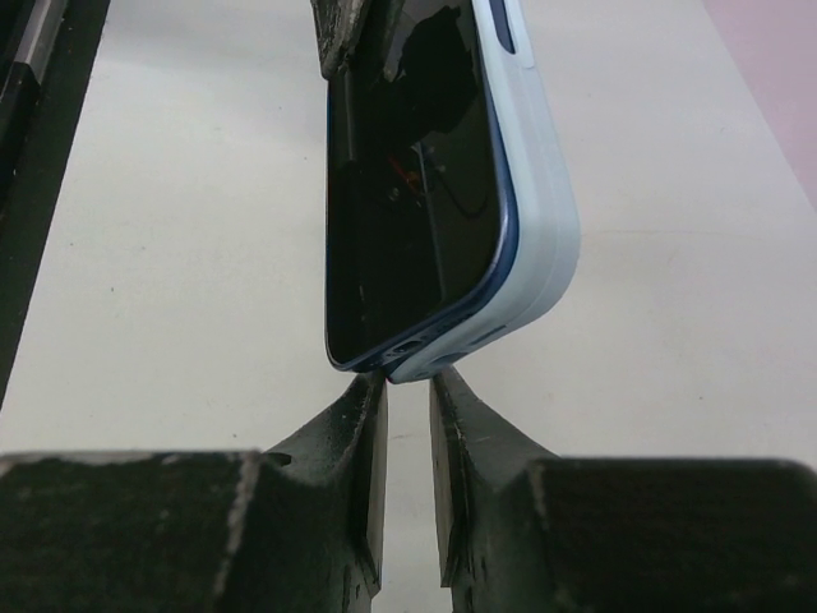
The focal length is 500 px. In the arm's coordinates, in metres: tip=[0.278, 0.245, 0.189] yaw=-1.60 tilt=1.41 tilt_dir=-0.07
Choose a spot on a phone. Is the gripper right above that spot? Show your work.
Phone: at (452, 220)
Going straight down, the gripper lands at: (410, 365)
Error right in the picture ≈ -0.012 m, ignoring height (the point only appears right of the landing spot because of the viewpoint)
Error up in the picture ≈ -0.004 m
Picture right, in the arm's axes = (cos(yaw), sin(yaw)) = (cos(-1.60), sin(-1.60)) = (-0.029, -1.000)
Picture up, in the arm's axes = (-sin(yaw), cos(yaw)) = (1.000, -0.029)
Move = error right × picture right + error up × picture up = -0.012 × (-0.029, -1.000) + (-0.004) × (1.000, -0.029) = (-0.004, 0.012) m
New position = tip + move = (0.278, 0.245) + (-0.004, 0.012) = (0.274, 0.257) m
Distance to move = √((-0.004)² + 0.012²) = 0.013 m
Lined up (within 0.02 m)? 0.013 < 0.02, so yes
